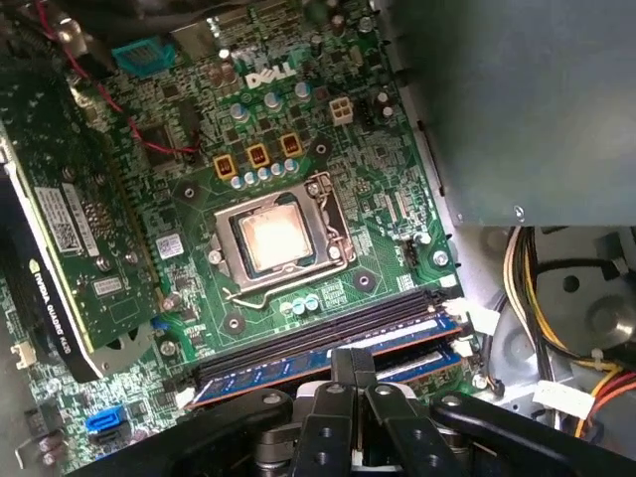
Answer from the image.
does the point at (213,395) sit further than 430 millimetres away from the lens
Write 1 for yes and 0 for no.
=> 0
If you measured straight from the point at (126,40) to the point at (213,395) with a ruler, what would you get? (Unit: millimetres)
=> 161
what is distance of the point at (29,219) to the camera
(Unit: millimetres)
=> 141
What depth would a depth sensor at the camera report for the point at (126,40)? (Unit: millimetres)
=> 158
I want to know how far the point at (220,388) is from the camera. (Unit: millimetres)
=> 193
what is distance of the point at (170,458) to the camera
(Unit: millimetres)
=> 81
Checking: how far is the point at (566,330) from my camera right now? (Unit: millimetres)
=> 226
